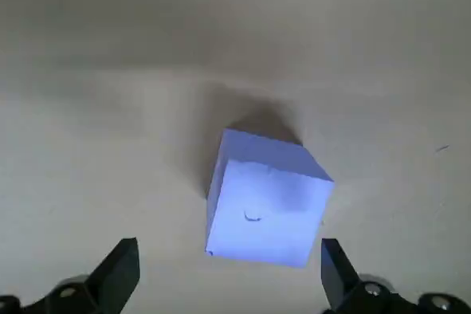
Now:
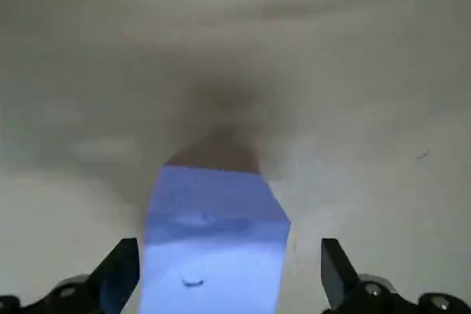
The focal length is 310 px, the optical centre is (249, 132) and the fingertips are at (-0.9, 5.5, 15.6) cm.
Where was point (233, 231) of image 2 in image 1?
[285, 183]
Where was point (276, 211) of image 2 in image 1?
[321, 173]
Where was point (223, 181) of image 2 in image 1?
[273, 148]
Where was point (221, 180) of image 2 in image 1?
[272, 147]
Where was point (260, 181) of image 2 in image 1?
[303, 150]
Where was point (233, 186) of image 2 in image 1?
[283, 152]
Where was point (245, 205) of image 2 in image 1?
[297, 167]
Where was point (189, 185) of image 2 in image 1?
[250, 144]
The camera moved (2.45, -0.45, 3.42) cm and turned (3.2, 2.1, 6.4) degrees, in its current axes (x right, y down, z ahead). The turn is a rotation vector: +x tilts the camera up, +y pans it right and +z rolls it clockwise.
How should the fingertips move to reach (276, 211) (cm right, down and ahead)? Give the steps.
In image 1: (321, 173)
Lens distortion: small
Corrected for the turn = (321, 173) rotated by (-3.2, -2.1, -6.4) degrees = (315, 183)
Disparity in x = 315 − 276 = 39 px
Pixels from centre = 315 − 249 = 66 px
Depth = (focal length × move right − pixels from centre × move ahead) ÷ disparity = (310 × 2.45 − 66 × 3.42) ÷ 39 = (759.5 − 225.72) ÷ 39 = 533.78 ÷ 39 = 13.7 cm
Right of the camera = (x − centre x) × depth ÷ focal length = (276 − 249) × 13.7 ÷ 310 = 1.2 cm
Down from the camera = (y − centre y) × depth ÷ focal length = (211 − 132) × 13.7 ÷ 310 = 3.5 cm
From the fingertips = (right, down, depth) − fingertips = (1.2, 3.5, 13.7) − (-0.9, 5.5, 15.6) = (2.1, -2.0, -1.9) cm
Is that point where the fingertips would close? no
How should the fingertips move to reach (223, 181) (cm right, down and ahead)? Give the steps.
In image 1: (273, 148)
Lens distortion: small
Corrected for the turn = (273, 148) rotated by (-3.2, -2.1, -6.4) degrees = (264, 163)
Disparity in x = 264 − 223 = 41 px
Pixels from centre = 264 − 249 = 15 px
Depth = (focal length × move right − pixels from centre × move ahead) ÷ disparity = (310 × 2.45 − 15 × 3.42) ÷ 41 = (759.5 − 51.3) ÷ 41 = 708.2 ÷ 41 = 17.3 cm
Right of the camera = (x − centre x) × depth ÷ focal length = (223 − 249) × 17.3 ÷ 310 = -1.5 cm
Down from the camera = (y − centre y) × depth ÷ focal length = (181 − 132) × 17.3 ÷ 310 = 2.7 cm
From the fingertips = (right, down, depth) − fingertips = (-1.5, 2.7, 17.3) − (-0.9, 5.5, 15.6) = (-0.6, -2.8, 1.7) cm
Is that point where the fingertips would close? no
